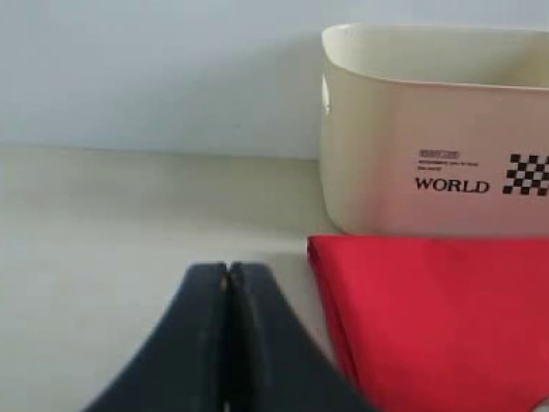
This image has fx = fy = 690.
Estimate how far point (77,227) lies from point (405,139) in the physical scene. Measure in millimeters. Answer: Straight line: 267 millimetres.
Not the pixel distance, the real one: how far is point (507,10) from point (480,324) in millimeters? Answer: Somewhere around 309 millimetres.
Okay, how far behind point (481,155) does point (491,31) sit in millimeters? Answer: by 105 millimetres
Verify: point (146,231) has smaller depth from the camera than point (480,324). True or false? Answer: false
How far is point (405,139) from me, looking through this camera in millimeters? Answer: 521 millimetres or so.
